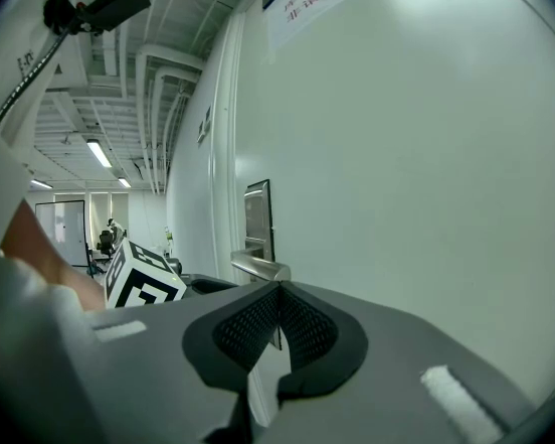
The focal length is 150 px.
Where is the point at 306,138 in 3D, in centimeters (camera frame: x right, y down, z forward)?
(3.8, -11.0, 18.0)

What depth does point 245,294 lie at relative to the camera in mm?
87

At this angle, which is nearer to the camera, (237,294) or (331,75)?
(237,294)

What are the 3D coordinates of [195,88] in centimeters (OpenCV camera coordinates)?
(-70.0, -110.3, 90.3)

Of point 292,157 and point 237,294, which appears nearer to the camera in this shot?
point 237,294

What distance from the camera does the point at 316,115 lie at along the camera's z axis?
163mm

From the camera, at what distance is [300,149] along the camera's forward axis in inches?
7.48

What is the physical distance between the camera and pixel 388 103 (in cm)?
9.8

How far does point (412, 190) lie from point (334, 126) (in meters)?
0.108

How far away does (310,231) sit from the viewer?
192mm

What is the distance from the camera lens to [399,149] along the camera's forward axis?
0.335 feet

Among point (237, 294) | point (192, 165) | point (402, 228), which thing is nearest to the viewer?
point (237, 294)

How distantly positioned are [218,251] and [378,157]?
0.400m

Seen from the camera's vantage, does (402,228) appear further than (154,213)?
No

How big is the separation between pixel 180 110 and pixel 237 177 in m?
1.776

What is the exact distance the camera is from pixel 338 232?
0.162 meters

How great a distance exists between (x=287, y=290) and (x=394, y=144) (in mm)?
149

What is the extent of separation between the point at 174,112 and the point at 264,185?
5.631 ft

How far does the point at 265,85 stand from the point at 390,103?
9.71 inches

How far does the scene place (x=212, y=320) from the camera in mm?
59

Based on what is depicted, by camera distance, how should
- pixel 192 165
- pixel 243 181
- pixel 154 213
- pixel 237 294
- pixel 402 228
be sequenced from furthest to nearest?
pixel 154 213 > pixel 192 165 > pixel 243 181 > pixel 402 228 > pixel 237 294

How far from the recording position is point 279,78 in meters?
0.203

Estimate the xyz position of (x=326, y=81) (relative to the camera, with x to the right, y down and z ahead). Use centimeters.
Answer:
(6.2, -17.8, 14.1)
